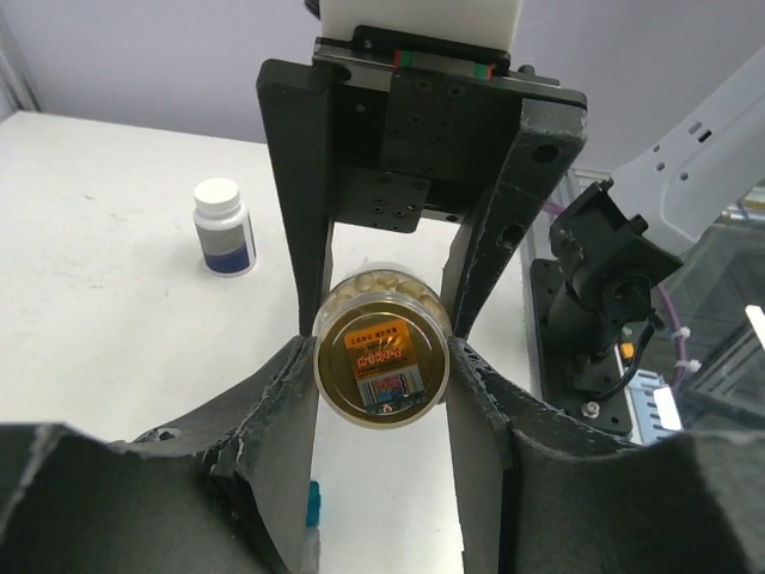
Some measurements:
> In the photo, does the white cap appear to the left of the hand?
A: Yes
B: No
A
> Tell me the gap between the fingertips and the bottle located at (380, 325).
18 millimetres
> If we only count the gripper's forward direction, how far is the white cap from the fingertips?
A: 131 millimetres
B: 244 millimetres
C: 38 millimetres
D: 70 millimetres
B
